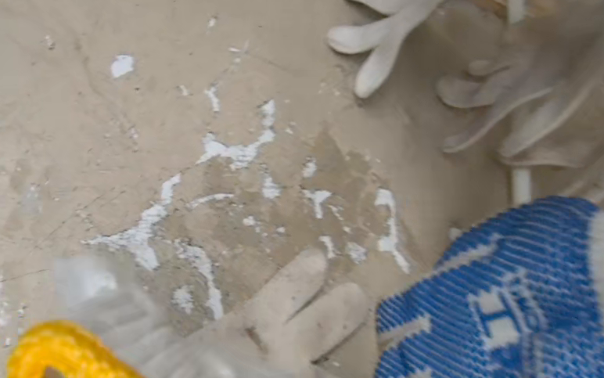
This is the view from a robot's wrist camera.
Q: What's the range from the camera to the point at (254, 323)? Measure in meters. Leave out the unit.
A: 0.316
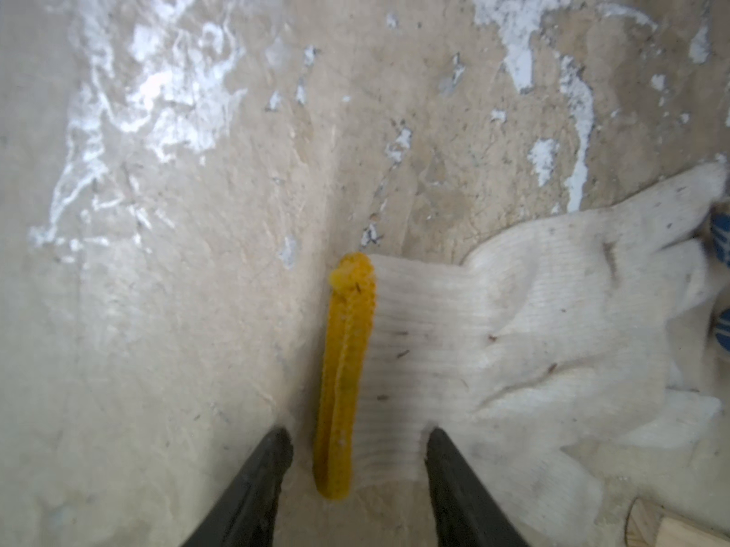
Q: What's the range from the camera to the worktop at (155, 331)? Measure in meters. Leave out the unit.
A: 0.081
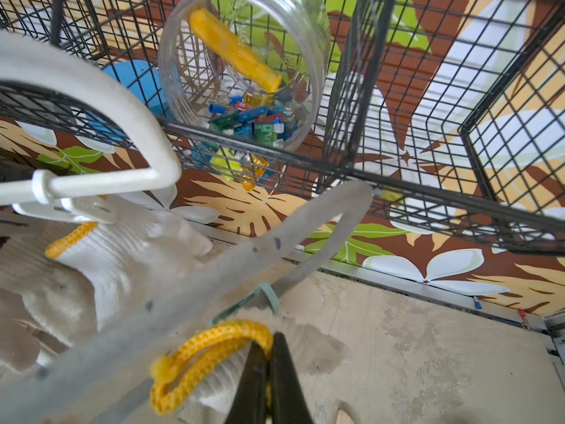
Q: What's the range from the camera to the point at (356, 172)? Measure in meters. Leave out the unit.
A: 0.083
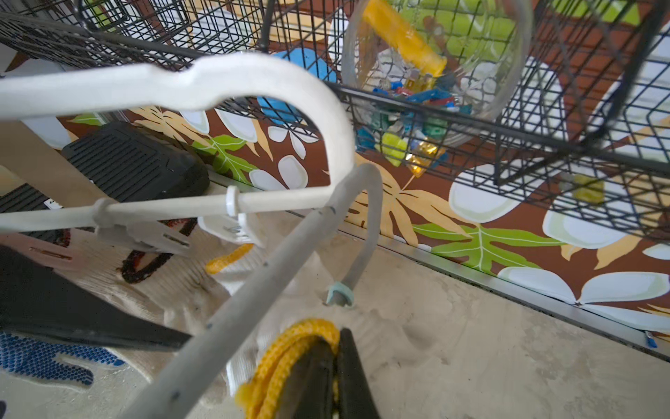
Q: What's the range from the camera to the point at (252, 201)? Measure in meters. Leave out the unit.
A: 0.104
